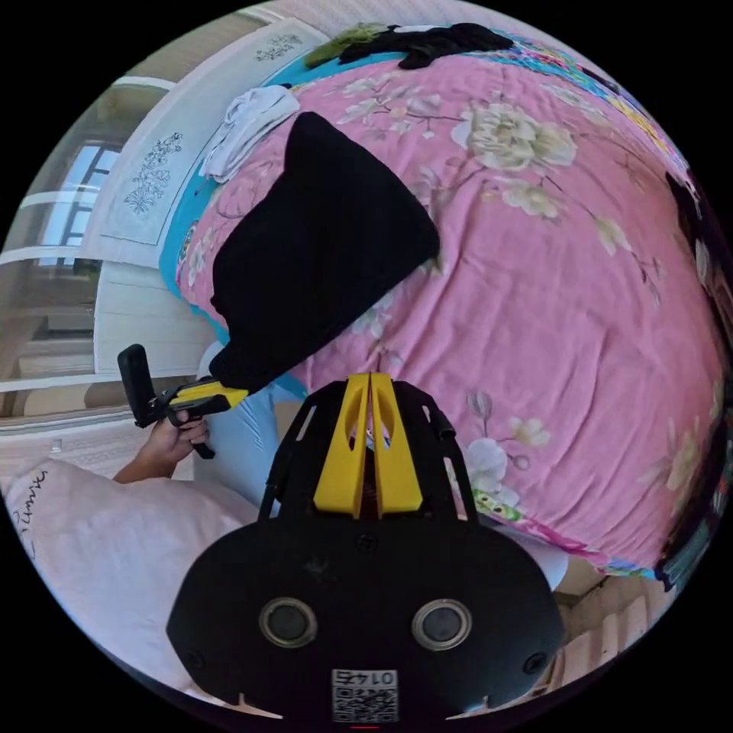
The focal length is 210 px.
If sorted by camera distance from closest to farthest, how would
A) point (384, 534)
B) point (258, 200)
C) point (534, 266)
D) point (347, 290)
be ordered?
point (384, 534) < point (534, 266) < point (347, 290) < point (258, 200)

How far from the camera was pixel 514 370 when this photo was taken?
6.22 inches

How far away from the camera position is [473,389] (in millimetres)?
175

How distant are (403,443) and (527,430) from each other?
0.15m

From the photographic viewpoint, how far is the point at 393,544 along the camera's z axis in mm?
44

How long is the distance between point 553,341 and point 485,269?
0.287 feet

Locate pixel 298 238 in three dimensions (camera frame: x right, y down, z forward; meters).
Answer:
(-0.084, -0.164, 0.219)

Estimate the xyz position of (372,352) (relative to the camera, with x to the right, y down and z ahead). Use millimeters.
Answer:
(4, -24, 214)

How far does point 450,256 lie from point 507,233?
0.197ft

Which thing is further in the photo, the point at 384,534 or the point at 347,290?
the point at 347,290

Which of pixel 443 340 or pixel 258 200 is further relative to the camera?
pixel 258 200

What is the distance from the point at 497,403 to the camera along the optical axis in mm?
166

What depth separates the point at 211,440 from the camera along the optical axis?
0.33 meters

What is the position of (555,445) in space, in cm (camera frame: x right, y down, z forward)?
(16.8, 6.2, 14.3)

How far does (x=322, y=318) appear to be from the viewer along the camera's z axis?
220mm

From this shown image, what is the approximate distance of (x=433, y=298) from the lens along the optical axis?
0.19 meters

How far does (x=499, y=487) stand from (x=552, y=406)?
9.7 cm

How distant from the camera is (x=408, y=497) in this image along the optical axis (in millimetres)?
60

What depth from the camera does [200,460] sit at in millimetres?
323

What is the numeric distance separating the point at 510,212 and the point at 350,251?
164mm

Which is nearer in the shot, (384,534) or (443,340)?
(384,534)

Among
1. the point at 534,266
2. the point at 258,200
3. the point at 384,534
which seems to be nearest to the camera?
the point at 384,534

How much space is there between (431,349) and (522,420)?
10.4 cm
